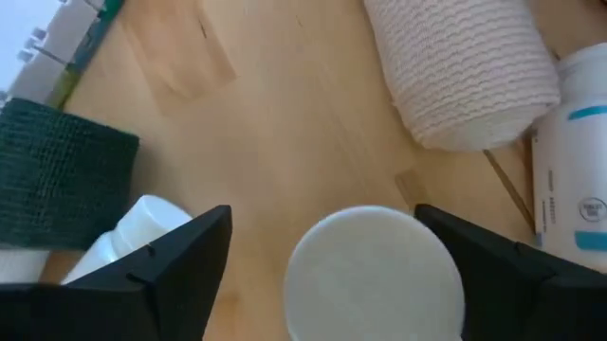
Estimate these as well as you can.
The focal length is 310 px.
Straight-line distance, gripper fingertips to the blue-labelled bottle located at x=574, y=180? ~4 inches.
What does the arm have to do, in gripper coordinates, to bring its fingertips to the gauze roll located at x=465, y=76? The fingertips will meet the gauze roll located at x=465, y=76 after a gripper-frame move of 2 inches right, 2 inches up and 1 inch forward.
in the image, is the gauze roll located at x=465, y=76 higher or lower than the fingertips In the image, the gauze roll located at x=465, y=76 appears higher than the fingertips.
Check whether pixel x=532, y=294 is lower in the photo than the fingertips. Yes.
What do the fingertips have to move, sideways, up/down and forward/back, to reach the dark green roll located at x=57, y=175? 4 inches left / 1 inch up / 0 inches forward.
